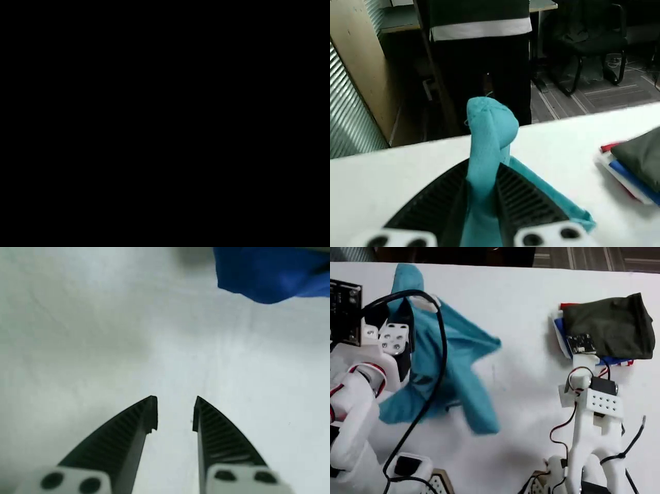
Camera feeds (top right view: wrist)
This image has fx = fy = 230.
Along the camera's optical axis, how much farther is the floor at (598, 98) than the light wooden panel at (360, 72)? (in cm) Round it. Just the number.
67

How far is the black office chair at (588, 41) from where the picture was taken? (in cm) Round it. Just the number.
185

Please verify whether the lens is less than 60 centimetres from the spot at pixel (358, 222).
Yes.

